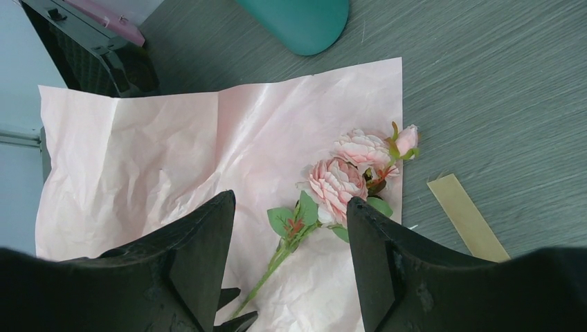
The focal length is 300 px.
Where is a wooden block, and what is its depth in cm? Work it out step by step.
Pixel: (471, 226)
Endpoints: (456, 229), (480, 213)
Size in pixels = sqrt((480 - 456)**2 + (229 - 213)**2) = 29 px
True size ~ 2.6 cm
Depth = focal length * true size / size in pixels = 300 * 2.6 / 29 = 26.9 cm
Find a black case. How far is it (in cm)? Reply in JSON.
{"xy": [104, 66], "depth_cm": 30.3}
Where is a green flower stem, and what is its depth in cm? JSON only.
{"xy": [282, 254], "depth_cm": 36.8}
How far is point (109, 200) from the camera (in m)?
0.378
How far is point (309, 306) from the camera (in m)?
0.358
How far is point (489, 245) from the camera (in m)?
0.273
